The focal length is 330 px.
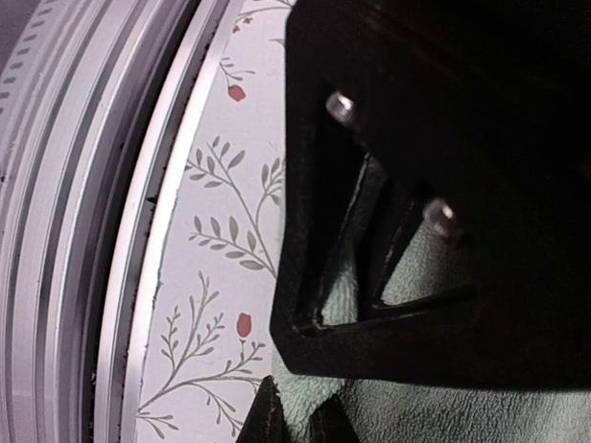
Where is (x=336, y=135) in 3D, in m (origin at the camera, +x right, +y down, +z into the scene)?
(0.007, -0.015, 0.055)

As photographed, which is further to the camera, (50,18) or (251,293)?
(50,18)

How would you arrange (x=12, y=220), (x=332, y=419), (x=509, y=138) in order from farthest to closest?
1. (x=12, y=220)
2. (x=332, y=419)
3. (x=509, y=138)

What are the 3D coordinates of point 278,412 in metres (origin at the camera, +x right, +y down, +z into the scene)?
(-0.004, 0.049, 0.074)

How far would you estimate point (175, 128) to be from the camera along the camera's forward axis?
14.7 cm

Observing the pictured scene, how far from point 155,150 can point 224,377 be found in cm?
10.5

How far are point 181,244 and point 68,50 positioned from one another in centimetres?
13.9

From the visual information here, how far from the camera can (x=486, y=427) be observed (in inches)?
3.40

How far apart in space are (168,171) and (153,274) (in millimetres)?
50

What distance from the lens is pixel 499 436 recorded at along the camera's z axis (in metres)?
0.084

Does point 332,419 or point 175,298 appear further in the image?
point 175,298

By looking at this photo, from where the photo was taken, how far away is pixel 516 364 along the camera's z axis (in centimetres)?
2.7

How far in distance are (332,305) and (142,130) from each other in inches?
4.97

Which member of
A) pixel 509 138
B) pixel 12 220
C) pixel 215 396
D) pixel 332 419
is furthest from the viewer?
pixel 12 220

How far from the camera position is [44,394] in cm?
11.6

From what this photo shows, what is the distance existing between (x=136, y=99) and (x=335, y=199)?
0.417 feet

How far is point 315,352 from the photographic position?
68 mm

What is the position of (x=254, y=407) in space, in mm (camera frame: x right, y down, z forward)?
(-10, 47, 74)

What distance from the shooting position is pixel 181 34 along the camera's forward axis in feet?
0.482

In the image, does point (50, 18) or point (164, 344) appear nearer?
point (164, 344)

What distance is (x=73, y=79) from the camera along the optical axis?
13.4 cm

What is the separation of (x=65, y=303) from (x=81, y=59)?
4.97 inches

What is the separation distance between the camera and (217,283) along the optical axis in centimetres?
11.2
